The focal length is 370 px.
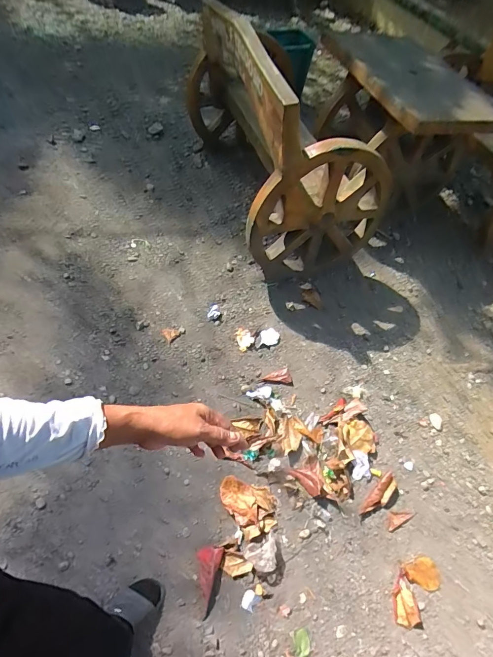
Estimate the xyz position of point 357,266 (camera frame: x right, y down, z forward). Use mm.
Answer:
(563, -310, 1836)

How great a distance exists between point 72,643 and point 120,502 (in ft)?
1.295

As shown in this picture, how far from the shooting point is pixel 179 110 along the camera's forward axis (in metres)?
2.341

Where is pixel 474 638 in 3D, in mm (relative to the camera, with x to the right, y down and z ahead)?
(676, 922, 1019)

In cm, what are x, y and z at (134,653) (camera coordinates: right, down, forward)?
(-28.9, 84.5, 93.6)

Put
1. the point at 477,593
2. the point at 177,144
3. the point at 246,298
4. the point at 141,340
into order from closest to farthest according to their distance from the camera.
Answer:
1. the point at 477,593
2. the point at 141,340
3. the point at 246,298
4. the point at 177,144

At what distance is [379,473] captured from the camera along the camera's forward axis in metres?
1.275

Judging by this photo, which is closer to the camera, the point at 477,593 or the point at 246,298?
the point at 477,593

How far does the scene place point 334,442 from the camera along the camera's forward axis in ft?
4.303

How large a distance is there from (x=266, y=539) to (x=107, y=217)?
163.1cm

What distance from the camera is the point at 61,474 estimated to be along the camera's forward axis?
118.2cm

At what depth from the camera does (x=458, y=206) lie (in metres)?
2.172

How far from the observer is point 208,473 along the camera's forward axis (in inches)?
47.97

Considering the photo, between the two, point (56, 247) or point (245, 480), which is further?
point (56, 247)

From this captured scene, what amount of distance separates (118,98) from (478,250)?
235.4 centimetres

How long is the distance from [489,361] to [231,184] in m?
1.635

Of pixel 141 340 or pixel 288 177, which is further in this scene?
pixel 141 340

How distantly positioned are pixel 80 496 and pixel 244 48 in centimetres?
160.8

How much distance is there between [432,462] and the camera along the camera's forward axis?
1.330 m

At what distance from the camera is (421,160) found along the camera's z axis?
71.81 inches

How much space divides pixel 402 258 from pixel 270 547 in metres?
1.597

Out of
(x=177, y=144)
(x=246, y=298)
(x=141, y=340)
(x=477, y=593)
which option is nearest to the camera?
(x=477, y=593)

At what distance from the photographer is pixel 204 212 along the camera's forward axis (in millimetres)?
2028
